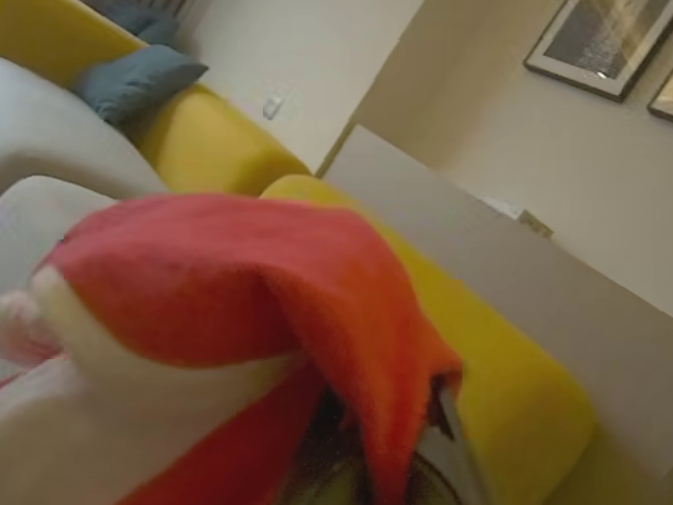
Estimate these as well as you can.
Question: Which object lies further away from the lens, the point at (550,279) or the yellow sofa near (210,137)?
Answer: The yellow sofa near (210,137).

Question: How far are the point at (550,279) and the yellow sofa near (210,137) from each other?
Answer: 1.19 meters.

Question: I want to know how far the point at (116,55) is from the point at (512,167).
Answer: 1.70 meters.

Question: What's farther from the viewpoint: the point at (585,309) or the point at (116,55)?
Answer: The point at (116,55).

